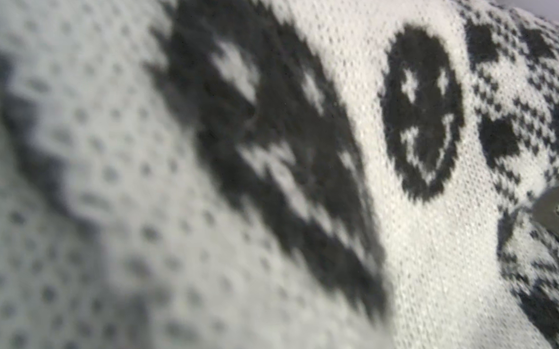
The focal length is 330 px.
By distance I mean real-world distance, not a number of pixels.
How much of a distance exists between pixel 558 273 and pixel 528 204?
45 mm

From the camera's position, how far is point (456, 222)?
0.151m

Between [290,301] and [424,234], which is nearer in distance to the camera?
[290,301]

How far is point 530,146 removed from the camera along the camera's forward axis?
0.159 meters

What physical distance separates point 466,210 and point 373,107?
0.080 meters

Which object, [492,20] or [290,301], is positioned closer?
[290,301]

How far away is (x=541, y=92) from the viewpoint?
0.159m

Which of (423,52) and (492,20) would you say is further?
(492,20)

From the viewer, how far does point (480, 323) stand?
15.9 cm

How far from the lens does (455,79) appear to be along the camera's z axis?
14.5 centimetres

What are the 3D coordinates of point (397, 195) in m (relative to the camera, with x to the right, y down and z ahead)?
(0.048, 0.008, 0.129)

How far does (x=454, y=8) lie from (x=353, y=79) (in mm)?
90

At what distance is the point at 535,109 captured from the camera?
158 millimetres

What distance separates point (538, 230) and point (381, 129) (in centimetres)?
14.7

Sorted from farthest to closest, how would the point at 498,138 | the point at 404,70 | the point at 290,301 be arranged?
the point at 498,138, the point at 404,70, the point at 290,301

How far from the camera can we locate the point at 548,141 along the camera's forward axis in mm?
162

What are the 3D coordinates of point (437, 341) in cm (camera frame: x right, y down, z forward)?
(7.2, 6.9, 14.8)

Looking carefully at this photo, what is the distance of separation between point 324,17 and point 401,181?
6.9cm

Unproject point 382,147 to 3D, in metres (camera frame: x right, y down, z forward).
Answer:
(0.040, -0.010, 0.120)

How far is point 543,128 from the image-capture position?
15.9cm

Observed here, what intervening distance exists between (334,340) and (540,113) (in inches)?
6.80

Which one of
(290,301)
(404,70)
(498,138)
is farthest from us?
(498,138)

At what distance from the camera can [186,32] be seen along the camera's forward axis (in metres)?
0.066
